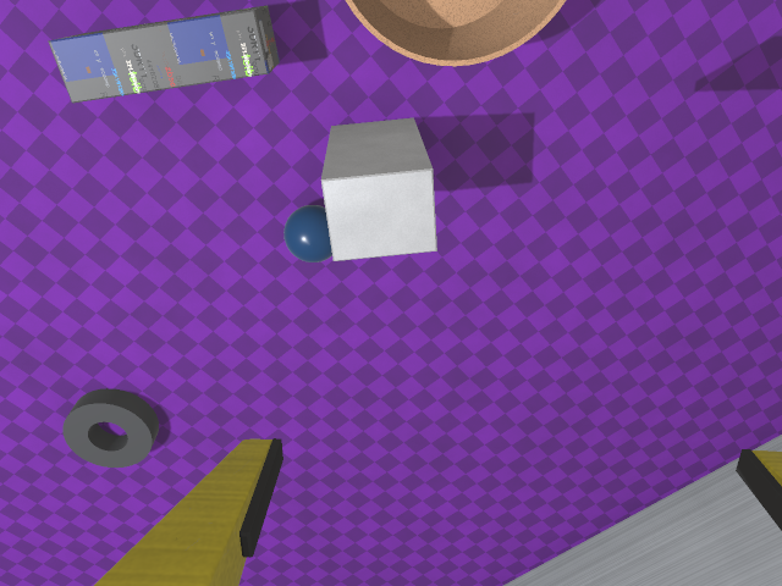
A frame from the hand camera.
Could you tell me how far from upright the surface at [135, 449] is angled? 90 deg
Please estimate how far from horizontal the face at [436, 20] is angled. 0 deg
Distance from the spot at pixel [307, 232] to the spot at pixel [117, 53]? 0.145 metres
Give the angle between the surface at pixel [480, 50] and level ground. 82 deg
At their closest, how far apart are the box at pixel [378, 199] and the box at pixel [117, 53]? 0.050 metres
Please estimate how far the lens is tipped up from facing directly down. 29 deg
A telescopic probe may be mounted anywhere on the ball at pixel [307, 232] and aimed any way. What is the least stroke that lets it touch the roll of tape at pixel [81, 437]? 0.199 metres
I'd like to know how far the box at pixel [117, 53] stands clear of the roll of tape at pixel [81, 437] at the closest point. 0.243 metres
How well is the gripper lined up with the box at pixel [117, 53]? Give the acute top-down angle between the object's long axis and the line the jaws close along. 7 deg
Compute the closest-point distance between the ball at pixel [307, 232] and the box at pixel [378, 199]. 0.011 metres
